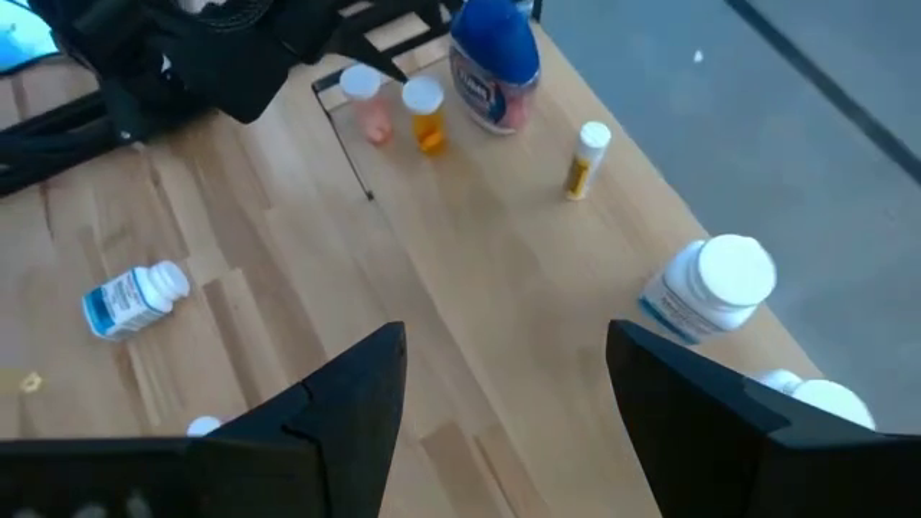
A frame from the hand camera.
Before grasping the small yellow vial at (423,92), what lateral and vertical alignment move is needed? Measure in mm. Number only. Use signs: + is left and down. +42, -50
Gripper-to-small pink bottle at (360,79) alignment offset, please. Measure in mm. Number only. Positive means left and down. +85, -59
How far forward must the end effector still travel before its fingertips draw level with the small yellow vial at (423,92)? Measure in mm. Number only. 236
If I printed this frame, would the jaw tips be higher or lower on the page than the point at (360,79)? lower
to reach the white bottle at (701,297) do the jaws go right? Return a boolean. true
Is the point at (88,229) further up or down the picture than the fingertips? up
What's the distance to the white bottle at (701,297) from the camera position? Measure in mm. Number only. 243
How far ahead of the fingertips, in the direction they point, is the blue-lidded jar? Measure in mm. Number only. 221
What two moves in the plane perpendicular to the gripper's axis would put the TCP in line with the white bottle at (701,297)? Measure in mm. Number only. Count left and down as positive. -111, +49
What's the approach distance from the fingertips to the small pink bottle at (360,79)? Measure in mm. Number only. 242
